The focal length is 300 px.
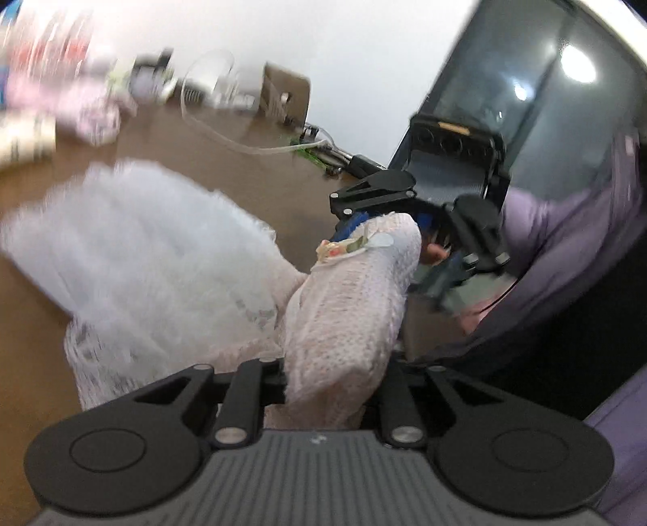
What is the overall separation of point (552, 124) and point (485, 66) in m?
0.61

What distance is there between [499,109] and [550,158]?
1.613 feet

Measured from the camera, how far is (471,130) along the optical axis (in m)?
0.24

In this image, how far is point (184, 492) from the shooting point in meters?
0.04

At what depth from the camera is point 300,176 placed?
0.49 m

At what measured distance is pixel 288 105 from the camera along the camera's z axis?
1062 mm

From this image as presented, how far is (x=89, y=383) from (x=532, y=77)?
7.354ft

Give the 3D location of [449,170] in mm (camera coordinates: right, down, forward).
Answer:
(124, -101, 265)

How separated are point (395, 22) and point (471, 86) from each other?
1.864ft

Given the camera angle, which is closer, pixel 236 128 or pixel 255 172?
pixel 255 172

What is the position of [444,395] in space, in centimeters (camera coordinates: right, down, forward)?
(3.4, 3.3, 7.5)

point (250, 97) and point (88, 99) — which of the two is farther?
point (250, 97)

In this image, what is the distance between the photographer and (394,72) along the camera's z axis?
1209 millimetres

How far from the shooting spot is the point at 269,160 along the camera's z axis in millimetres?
498

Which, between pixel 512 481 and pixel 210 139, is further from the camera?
pixel 210 139

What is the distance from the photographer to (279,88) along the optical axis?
0.94 m

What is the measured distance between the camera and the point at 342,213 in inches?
10.62

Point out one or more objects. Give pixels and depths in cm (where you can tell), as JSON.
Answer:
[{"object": "brown table", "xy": [251, 162], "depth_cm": 44.9}, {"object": "small pink knit dress", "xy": [356, 308]}, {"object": "white tulle skirt", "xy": [134, 251]}, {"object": "flower bow", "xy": [344, 247]}, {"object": "cardboard box", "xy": [283, 97], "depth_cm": 99.5}]
